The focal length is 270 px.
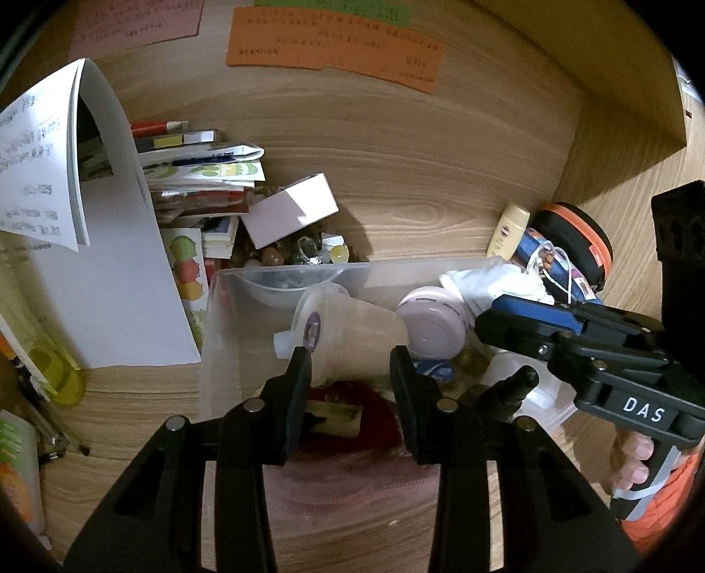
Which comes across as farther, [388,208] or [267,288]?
[388,208]

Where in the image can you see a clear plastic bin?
[212,335]

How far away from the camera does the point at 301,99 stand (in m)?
0.202

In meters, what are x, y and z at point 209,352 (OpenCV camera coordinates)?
(-0.077, 0.036, 0.128)

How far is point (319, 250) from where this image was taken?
0.231m

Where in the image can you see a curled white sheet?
[110, 265]

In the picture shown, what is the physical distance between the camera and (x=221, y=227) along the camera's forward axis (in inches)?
6.43

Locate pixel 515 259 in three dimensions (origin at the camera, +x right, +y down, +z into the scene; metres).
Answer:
(0.268, -0.042, 0.389)

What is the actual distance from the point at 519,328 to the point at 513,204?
30.1 cm

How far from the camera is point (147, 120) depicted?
15.5 centimetres

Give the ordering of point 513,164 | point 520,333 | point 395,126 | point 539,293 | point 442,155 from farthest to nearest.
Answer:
point 513,164
point 442,155
point 395,126
point 539,293
point 520,333

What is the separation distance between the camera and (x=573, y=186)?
0.337 metres

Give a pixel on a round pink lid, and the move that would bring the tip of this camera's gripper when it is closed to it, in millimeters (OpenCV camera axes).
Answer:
(434, 324), offset (61, -6, 64)

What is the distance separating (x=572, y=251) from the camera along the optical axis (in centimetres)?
31.0

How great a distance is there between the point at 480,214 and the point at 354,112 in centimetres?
24.4

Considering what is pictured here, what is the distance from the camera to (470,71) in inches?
8.49

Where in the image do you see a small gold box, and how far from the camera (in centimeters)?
[339, 417], 13.7 centimeters

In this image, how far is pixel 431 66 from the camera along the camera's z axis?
20.6 cm

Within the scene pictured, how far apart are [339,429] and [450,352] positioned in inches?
4.41

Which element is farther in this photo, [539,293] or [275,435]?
[539,293]

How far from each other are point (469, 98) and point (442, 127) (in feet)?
0.184

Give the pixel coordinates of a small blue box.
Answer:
(434, 370)
